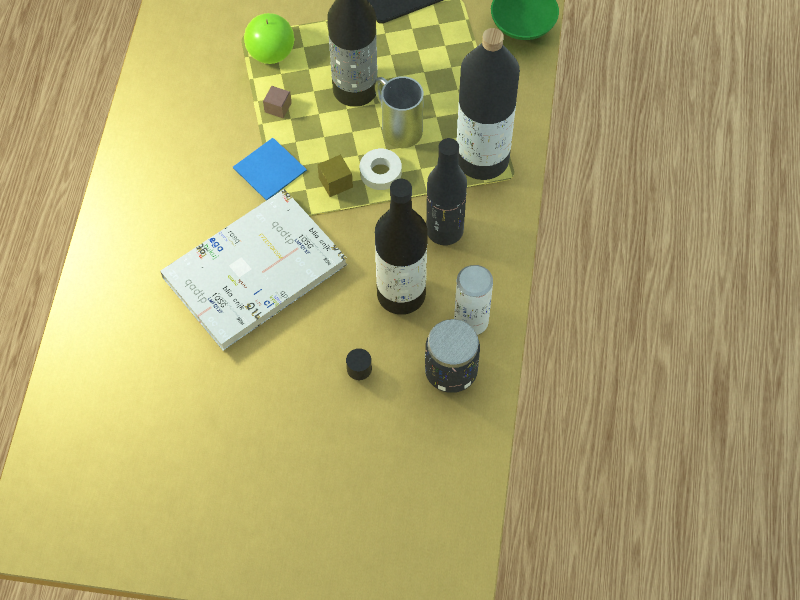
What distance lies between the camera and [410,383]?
2135mm

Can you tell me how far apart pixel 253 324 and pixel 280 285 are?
0.074 metres

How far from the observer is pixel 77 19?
3.379m

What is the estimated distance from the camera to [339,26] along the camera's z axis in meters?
2.204

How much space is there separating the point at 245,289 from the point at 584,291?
105.3 cm

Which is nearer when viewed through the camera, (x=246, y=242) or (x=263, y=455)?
(x=263, y=455)

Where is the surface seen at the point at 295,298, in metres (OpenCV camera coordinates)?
(-0.161, -0.002, 2.197)

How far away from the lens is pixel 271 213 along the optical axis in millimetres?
2248

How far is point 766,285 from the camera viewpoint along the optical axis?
9.952 feet

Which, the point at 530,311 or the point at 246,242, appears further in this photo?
the point at 530,311

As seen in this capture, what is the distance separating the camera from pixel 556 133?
322.0 cm

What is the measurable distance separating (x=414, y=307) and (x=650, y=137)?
122.7cm

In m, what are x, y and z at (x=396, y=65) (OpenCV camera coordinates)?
(-0.006, -0.398, 2.412)

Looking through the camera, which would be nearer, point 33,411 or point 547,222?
point 33,411

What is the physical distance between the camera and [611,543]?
276.4 centimetres

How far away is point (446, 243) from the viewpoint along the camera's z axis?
7.358ft

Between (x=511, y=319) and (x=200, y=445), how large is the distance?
1.668 feet
